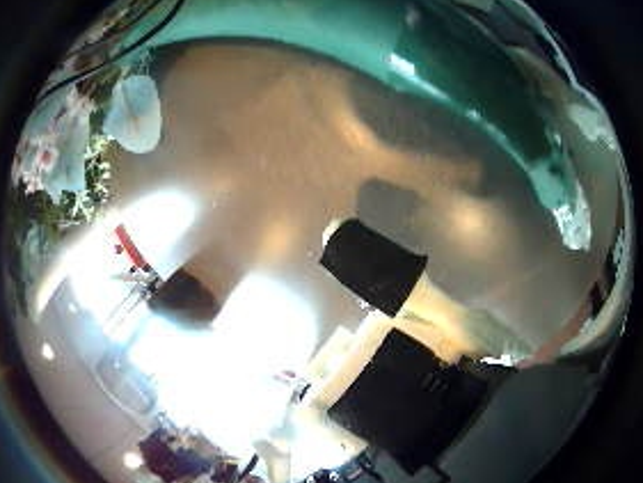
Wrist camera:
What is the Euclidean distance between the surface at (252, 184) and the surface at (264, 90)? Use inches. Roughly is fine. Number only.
2
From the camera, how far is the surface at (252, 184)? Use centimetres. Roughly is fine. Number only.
9
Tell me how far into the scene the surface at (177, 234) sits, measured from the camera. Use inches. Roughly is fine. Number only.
7
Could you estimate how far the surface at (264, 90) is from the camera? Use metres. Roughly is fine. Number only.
0.06
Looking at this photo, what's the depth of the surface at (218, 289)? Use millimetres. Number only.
212
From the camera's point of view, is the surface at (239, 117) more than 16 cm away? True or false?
false
